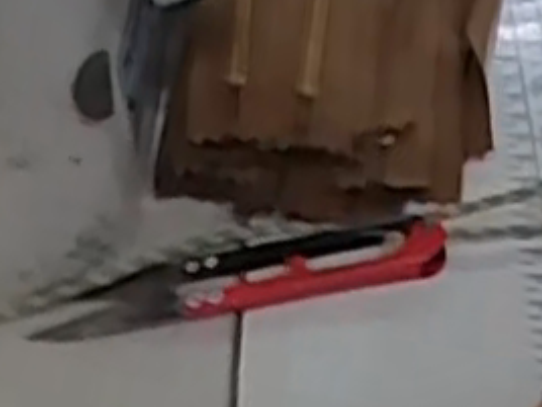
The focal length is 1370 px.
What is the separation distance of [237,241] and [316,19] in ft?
0.274

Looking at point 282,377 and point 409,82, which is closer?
point 282,377

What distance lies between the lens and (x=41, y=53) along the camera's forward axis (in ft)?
1.069

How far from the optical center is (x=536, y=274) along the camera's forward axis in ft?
1.156

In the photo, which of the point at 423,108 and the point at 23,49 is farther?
the point at 423,108

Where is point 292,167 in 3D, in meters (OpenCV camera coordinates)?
(0.006, -0.010, 0.378)

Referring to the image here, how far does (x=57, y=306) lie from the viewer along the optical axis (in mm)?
357

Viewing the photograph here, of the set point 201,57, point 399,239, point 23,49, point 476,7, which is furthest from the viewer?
point 476,7

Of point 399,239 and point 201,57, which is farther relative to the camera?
point 201,57

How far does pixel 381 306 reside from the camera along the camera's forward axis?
34.8 cm

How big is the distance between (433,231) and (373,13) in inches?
3.83

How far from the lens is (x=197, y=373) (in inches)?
13.22

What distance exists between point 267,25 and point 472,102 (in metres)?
0.064

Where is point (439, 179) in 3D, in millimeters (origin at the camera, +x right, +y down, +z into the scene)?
(47, -7, 378)

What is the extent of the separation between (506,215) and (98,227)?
0.109 meters

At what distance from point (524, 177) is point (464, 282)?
4.4 cm

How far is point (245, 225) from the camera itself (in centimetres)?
37.4

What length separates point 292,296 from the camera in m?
0.353

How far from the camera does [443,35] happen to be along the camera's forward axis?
1.427 feet

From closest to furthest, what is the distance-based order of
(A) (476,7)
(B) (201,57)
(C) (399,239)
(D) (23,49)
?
(D) (23,49)
(C) (399,239)
(B) (201,57)
(A) (476,7)

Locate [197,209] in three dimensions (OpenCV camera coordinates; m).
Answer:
(-0.021, 0.002, 0.389)

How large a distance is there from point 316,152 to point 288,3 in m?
0.066

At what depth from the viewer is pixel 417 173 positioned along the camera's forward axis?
1.229ft
